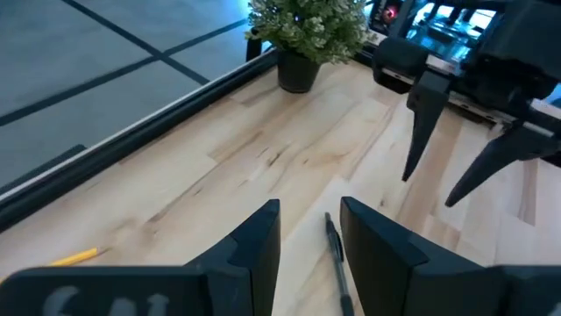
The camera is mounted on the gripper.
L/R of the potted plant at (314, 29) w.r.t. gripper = right
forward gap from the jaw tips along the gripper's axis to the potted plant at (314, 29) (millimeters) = 313
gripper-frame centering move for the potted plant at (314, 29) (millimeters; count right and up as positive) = (29, 91)
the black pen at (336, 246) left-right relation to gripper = right
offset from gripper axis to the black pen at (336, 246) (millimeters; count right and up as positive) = (50, -146)
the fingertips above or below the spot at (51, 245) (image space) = above
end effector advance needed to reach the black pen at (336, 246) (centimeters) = 18
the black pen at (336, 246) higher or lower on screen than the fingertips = lower
